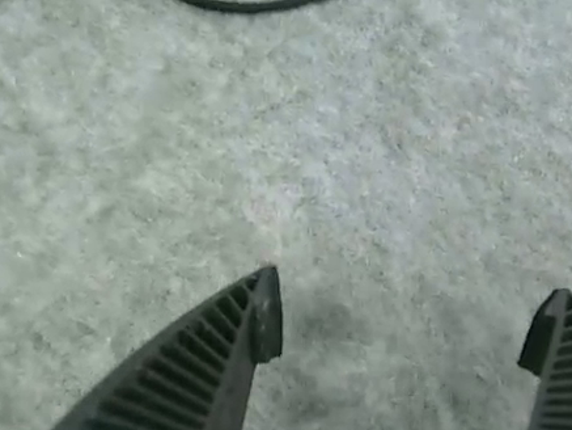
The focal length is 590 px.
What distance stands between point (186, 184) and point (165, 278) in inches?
1.24

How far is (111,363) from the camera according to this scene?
0.17 metres

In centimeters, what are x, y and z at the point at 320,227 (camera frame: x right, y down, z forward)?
(1.2, 0.4, 20.2)

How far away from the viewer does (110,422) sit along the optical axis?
0.285 ft

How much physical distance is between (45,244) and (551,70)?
0.21 metres

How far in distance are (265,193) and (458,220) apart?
0.240ft

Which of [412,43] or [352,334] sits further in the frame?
[412,43]

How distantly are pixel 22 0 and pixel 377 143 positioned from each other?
13.2cm

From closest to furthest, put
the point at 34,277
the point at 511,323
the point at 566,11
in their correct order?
the point at 34,277 → the point at 511,323 → the point at 566,11

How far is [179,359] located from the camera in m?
0.10

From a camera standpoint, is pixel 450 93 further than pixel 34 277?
Yes

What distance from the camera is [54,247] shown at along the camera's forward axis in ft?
0.59

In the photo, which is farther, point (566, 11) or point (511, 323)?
point (566, 11)

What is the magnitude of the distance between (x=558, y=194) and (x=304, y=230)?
108mm

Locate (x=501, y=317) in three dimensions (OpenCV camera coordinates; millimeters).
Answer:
(76, 36, 209)

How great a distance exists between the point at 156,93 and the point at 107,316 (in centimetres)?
7.5

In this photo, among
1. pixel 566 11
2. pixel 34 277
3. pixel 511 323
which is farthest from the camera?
pixel 566 11

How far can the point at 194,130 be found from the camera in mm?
202

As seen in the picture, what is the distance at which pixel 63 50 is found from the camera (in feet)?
0.65

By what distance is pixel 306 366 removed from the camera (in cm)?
18.6

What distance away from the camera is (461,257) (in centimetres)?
21.2

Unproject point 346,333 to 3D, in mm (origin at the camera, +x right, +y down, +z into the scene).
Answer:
(19, 38, 192)

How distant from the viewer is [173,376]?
0.328 feet
